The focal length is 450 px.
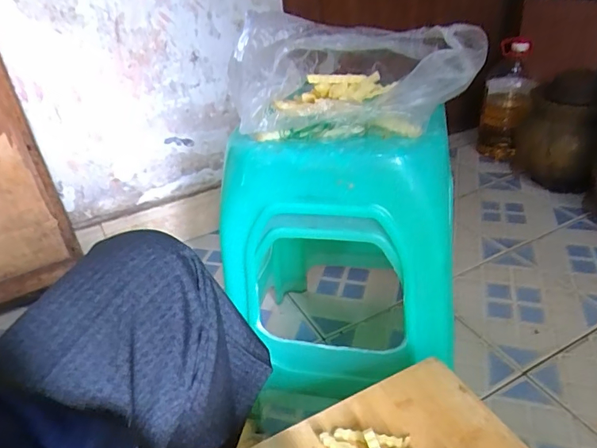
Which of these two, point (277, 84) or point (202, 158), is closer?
point (277, 84)

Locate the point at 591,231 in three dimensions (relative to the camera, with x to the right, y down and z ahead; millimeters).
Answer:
(683, 18, 1058)

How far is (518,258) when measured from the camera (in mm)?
1007

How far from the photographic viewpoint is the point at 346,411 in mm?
465

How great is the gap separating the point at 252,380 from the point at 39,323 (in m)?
0.251

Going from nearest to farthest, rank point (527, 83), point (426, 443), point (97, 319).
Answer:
point (97, 319) → point (426, 443) → point (527, 83)

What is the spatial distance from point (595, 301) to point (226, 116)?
34.80 inches

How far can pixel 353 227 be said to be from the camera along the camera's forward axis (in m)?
0.506

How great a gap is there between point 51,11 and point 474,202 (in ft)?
3.512

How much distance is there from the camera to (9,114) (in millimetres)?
863

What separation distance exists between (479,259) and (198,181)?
692mm

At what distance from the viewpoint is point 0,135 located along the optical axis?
86.6 cm

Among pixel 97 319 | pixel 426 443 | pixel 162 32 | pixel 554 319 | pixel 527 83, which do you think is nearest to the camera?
pixel 97 319

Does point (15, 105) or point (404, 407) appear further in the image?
point (15, 105)

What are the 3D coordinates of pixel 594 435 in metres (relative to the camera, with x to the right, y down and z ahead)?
(0.436, 0.312, 0.670)

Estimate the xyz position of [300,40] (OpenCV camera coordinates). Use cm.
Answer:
(0.3, -20.9, 51.5)

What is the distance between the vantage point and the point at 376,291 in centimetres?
97.2

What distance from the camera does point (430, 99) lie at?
49.7 centimetres

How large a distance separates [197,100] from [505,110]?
0.916 meters

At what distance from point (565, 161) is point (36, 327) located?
1.212 meters

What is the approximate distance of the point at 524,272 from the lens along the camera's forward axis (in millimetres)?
965

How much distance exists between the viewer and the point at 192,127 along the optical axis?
1.075 metres

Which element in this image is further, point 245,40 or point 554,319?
point 554,319
